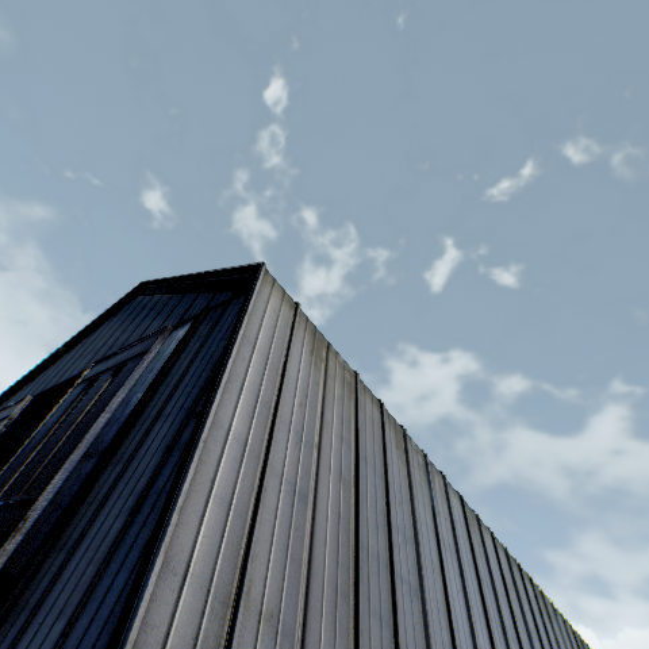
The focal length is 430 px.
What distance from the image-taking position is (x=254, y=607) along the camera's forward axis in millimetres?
5896

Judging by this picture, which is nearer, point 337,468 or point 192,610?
point 192,610

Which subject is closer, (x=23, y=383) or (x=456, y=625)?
(x=456, y=625)

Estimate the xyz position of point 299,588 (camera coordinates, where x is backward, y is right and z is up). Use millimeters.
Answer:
(-6794, -405, -4251)

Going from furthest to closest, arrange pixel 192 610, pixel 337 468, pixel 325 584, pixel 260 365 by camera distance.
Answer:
pixel 337 468 > pixel 260 365 > pixel 325 584 > pixel 192 610

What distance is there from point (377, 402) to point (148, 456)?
7.39 m

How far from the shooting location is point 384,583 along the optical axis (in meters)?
8.97

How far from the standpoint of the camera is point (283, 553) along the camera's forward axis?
6854 millimetres

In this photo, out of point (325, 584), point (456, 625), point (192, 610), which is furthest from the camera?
point (456, 625)

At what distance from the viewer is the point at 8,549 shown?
27.2ft

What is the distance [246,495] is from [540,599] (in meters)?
19.2

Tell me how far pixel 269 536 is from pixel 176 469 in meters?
1.83

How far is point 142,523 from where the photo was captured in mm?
6357

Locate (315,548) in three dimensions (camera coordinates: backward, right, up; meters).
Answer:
(-7.60, -0.16, -4.02)

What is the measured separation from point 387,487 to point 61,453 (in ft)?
26.6

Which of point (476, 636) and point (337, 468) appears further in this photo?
point (476, 636)

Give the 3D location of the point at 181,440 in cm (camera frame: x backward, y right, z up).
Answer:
(-754, -251, -207)

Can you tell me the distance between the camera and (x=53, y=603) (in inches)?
246

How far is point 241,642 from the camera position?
17.9ft

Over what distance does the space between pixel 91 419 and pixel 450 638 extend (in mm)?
10429

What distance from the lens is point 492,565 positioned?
51.4ft

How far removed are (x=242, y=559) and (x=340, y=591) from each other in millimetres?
2522

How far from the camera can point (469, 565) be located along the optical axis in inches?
538
